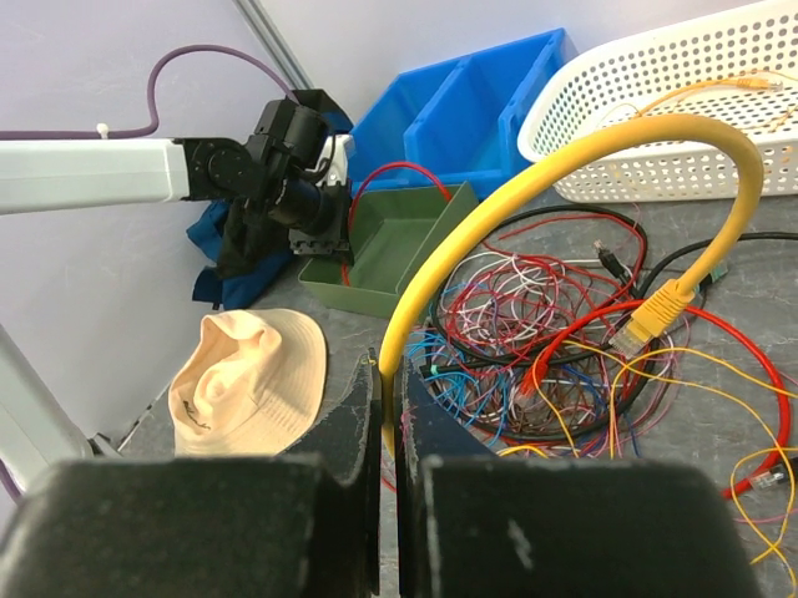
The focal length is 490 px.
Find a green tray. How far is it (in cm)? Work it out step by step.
Location: (400, 223)
Opposite edges: (334, 308), (429, 186)
Size in pixels = √((429 - 334)² + (308 - 186)²) = 155 px
Actual size ≈ 21.7 cm
Depth = focal length × actual size / size in pixels = 490 × 21.7 / 155 = 68.6 cm
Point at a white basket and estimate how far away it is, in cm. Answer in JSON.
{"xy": [636, 69], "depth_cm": 61.5}
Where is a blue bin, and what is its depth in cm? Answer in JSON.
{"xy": [450, 117], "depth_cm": 71.7}
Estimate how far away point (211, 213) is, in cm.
83.0
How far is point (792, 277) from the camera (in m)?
0.398
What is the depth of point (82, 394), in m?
0.765
